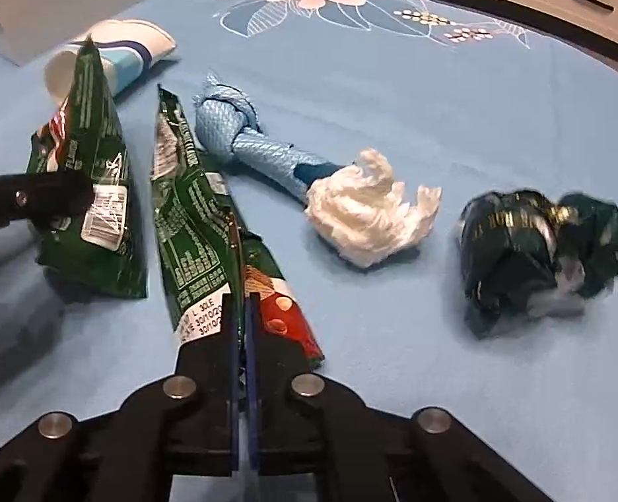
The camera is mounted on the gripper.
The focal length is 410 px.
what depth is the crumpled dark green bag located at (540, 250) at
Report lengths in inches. 5.0 inches
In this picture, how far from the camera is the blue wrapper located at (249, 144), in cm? 19.0 centimeters
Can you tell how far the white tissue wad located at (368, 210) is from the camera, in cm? 15.2 centimeters
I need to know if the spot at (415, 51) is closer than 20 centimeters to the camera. no
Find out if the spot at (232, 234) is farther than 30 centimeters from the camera no
